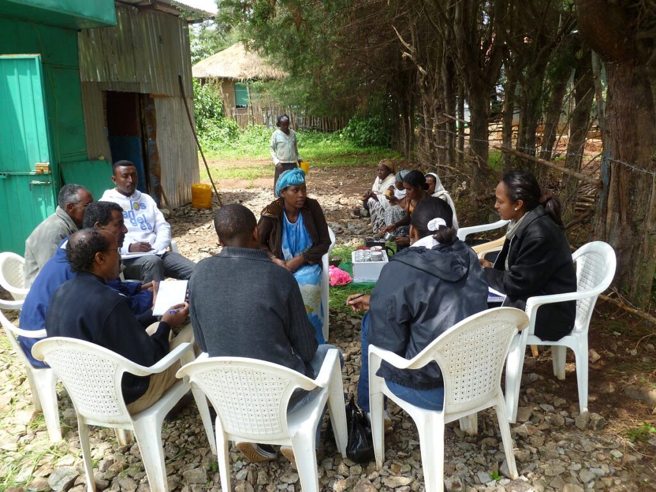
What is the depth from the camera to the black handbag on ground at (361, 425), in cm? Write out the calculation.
Edges: (353, 395), (353, 462)
Actual span across the line of sight ≈ 36.6 cm
Apparent span = 462 - 395 = 67 px
Focal length ≈ 520 px
Depth = focal length * actual span / apparent span = 520 * 36.6 / 67 = 284.1 cm
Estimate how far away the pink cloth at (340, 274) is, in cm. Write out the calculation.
Edges: (328, 277), (351, 277)
Actual span across the line of sight ≈ 25.5 cm
Apparent span = 351 - 328 = 23 px
Depth = focal length * actual span / apparent span = 520 * 25.5 / 23 = 576.5 cm
